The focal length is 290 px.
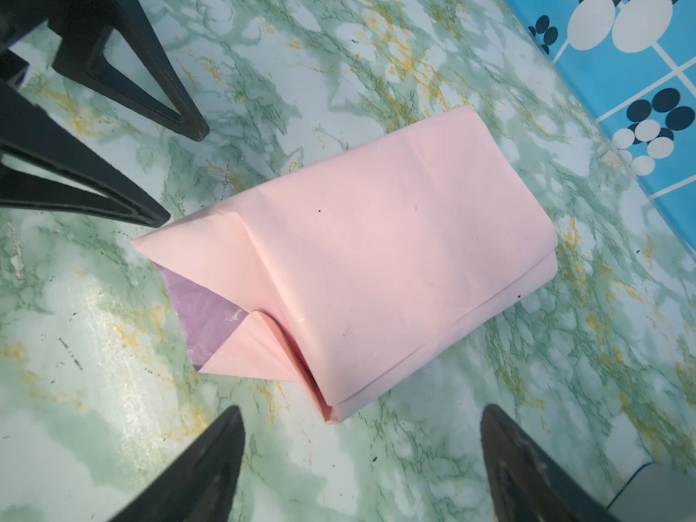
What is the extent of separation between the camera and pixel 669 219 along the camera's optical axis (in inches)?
14.10

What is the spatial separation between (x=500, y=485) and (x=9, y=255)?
1.089 feet

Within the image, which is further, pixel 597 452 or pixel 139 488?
pixel 597 452

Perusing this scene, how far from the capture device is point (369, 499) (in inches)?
8.60

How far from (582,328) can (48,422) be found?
447mm

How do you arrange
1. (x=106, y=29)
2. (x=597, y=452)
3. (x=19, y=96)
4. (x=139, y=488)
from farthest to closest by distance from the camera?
(x=597, y=452) > (x=139, y=488) > (x=106, y=29) > (x=19, y=96)

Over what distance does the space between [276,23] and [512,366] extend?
424 millimetres

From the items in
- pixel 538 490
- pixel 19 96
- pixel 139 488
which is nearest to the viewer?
pixel 538 490

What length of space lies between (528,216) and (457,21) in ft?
1.08

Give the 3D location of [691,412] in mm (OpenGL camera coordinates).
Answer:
(351, -145, -290)

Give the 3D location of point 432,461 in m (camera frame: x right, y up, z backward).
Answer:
(0.067, -0.149, -0.233)

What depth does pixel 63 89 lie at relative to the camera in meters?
0.27

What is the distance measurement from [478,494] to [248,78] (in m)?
0.41

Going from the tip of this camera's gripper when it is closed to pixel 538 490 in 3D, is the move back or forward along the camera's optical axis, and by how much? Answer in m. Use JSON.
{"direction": "back", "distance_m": 0.032}

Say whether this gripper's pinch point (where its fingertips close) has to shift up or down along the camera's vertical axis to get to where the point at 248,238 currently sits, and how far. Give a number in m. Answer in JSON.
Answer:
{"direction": "up", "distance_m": 0.062}

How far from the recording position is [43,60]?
0.888 ft

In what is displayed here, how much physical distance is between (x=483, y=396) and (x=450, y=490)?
7.4cm

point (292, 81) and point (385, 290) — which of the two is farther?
point (292, 81)

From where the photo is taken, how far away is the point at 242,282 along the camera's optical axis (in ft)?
0.58

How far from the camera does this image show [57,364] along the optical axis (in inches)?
8.17

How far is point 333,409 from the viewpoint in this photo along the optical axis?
6.44 inches

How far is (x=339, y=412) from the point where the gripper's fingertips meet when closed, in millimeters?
71

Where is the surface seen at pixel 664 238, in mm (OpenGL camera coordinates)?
(400, 27, -357)

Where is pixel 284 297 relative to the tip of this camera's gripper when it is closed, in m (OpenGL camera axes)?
(-0.039, 0.030, -0.074)

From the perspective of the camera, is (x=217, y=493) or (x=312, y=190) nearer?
(x=217, y=493)

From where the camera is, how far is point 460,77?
1.184 feet

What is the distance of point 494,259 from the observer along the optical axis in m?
0.20
